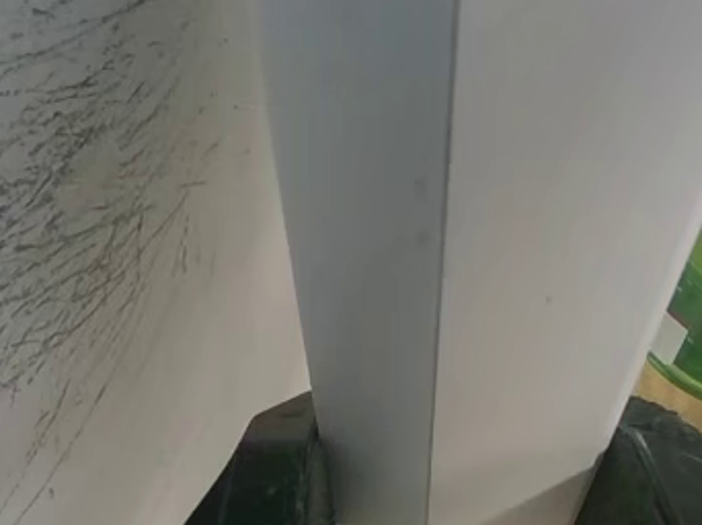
### Which of the spot at pixel <85, 52> or the spot at pixel <493, 294> is the shorter distance from the camera? Use a full sentence.
Between the spot at pixel <85, 52> and the spot at pixel <493, 294>, the one that comes first in depth is the spot at pixel <493, 294>.

### Looking at this photo, is the spot at pixel <477, 259> or the spot at pixel <171, 257> farther from where the picture was taken? Use a full sentence.
Of the pair the spot at pixel <477, 259> and the spot at pixel <171, 257>, the one farther out is the spot at pixel <171, 257>.

### Give the depth of the spot at pixel <436, 435> relative to the camera. Use a full sentence.
The range from the camera to the spot at pixel <436, 435> is 7cm.

### Find the distance between the spot at pixel <565, 386> and the camera. Use a full sentence.
The distance between the lens and the spot at pixel <565, 386> is 7cm.

### From where this photo was taken, how far away is the spot at pixel <573, 409>? Use a full sentence.
The spot at pixel <573, 409> sits 7cm from the camera.

### what's the real distance the spot at pixel <171, 257> to the spot at pixel <493, 294>
Use a full sentence.
The spot at pixel <493, 294> lies at a distance from the spot at pixel <171, 257> of about 7cm.

